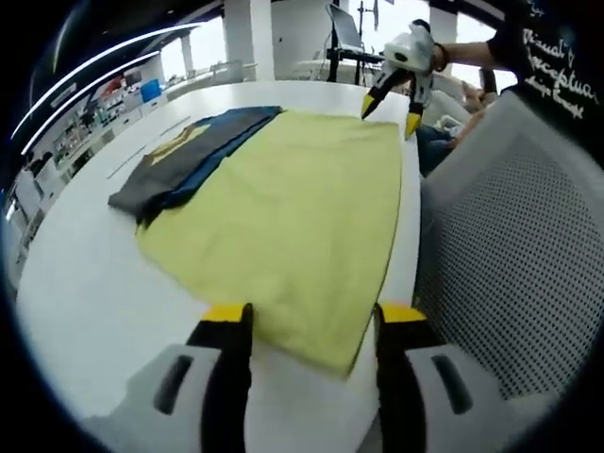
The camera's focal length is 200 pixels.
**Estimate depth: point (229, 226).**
16.7cm

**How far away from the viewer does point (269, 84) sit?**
63.6cm

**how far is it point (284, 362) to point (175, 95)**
309.6cm

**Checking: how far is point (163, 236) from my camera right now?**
15.9cm

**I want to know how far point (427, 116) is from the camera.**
142.4cm

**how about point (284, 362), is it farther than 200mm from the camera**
No

